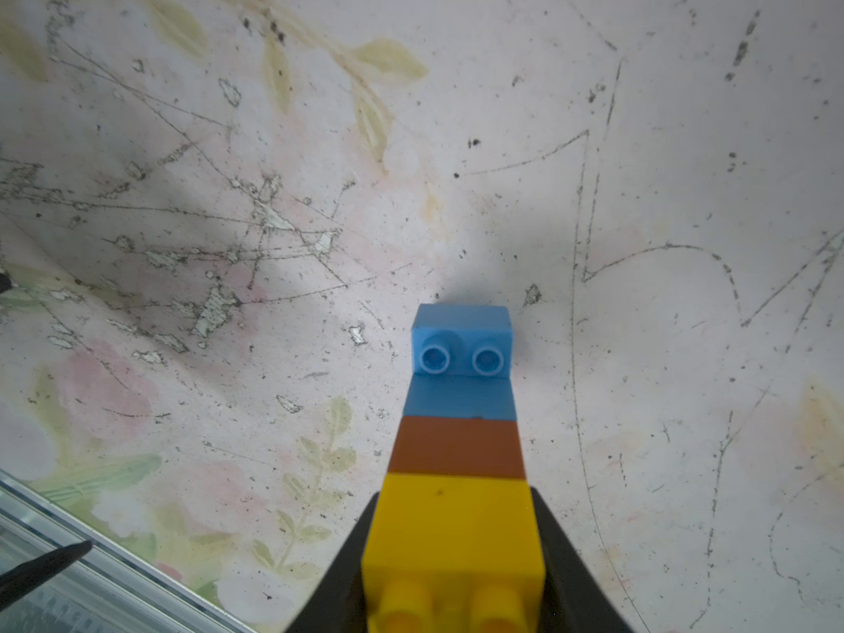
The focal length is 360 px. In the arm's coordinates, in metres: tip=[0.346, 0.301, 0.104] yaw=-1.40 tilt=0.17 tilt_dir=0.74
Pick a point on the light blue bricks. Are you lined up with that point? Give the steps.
Light blue bricks: at (461, 352)
Spot straight below the gripper: (468, 359)
Error right in the image ≈ 0.000 m
Error up in the image ≈ 0.031 m
Image right, in the arm's axes = (cos(yaw), sin(yaw)) = (cos(-1.40), sin(-1.40)) = (0.170, -0.985)
Image up, in the arm's axes = (-sin(yaw), cos(yaw)) = (0.985, 0.170)
Move = error right · image right + error up · image up = 0.000 · (0.170, -0.985) + 0.031 · (0.985, 0.170) = (0.031, 0.005) m
Target = tip + move = (0.346, 0.301) + (0.031, 0.005) = (0.377, 0.306) m
Distance to move = √(0.031² + 0.005²) = 0.031 m
Lined up (within 0.02 m)? 0.031 ≥ 0.02, so no
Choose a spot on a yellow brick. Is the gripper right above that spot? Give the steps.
Yellow brick: at (455, 525)
Spot straight below the gripper: (468, 359)
Error right in the image ≈ 0.003 m
Error up in the image ≈ 0.017 m (measured parallel to the ground, though from here the point appears below the landing spot)
Image right, in the arm's axes = (cos(yaw), sin(yaw)) = (cos(-1.40), sin(-1.40)) = (0.170, -0.985)
Image up, in the arm's axes = (-sin(yaw), cos(yaw)) = (0.985, 0.170)
Move = error right · image right + error up · image up = 0.003 · (0.170, -0.985) + 0.017 · (0.985, 0.170) = (0.017, 0.000) m
Target = tip + move = (0.346, 0.301) + (0.017, 0.000) = (0.363, 0.301) m
Distance to move = √(0.017² + 0.000²) = 0.017 m
Lined up (within 0.02 m)? 0.017 < 0.02, so yes
